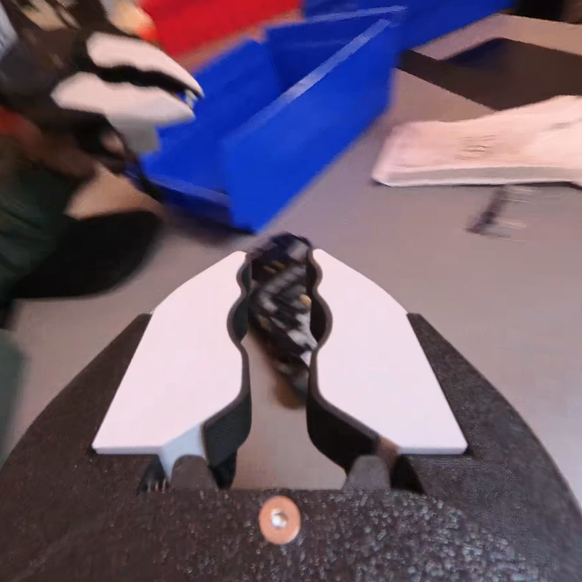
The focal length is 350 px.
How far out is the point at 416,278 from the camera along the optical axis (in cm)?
26.1

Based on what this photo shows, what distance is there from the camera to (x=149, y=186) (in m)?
0.382

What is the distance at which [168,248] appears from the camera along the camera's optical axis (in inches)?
14.51

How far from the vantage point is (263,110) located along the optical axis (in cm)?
51.6

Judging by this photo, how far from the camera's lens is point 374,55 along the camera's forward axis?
35.5cm

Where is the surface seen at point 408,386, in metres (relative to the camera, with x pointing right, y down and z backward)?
(0.025, 0.020, -0.076)

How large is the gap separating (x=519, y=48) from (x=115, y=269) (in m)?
0.568

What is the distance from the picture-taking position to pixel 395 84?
18.82 inches

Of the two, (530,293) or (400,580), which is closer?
(400,580)

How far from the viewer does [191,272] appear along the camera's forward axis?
0.334m

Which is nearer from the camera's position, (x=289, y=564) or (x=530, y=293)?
(x=289, y=564)

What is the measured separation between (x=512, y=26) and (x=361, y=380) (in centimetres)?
65.8

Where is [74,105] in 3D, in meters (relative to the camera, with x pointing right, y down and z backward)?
(-0.146, -0.126, -0.224)

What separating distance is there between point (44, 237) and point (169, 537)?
1.448 ft

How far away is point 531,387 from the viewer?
19.7cm

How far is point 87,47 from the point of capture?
24.0 cm

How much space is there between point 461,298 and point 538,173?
0.442 ft

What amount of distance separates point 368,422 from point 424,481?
13 mm

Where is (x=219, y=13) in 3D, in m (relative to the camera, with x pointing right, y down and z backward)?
(-0.139, -0.542, -0.647)

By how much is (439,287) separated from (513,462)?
7.97 inches
